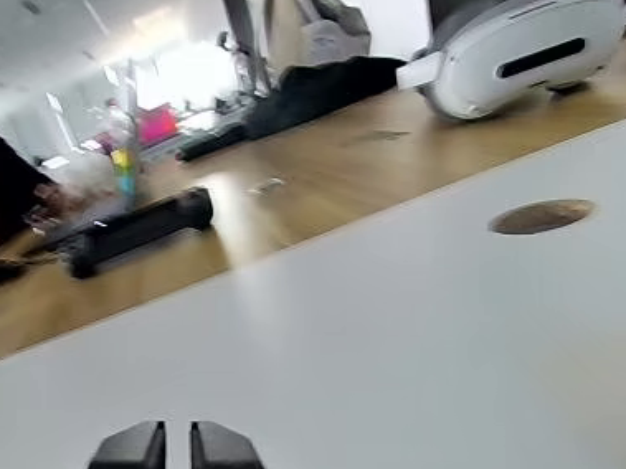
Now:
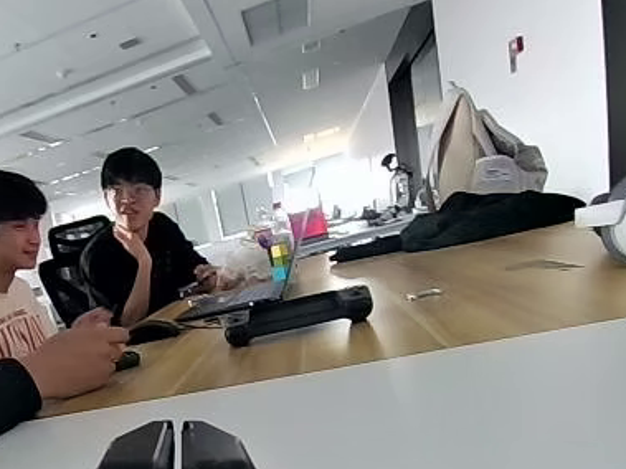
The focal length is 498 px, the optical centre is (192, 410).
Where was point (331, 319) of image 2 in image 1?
[174, 230]
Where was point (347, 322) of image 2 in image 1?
[192, 231]
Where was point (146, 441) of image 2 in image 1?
on the gripper
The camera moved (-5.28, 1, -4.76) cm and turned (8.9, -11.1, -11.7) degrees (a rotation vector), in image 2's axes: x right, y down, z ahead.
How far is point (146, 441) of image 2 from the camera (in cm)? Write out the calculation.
Match in image 1: it moves with the camera, so can't triangulate
Estimated depth ≈ 8.2 cm
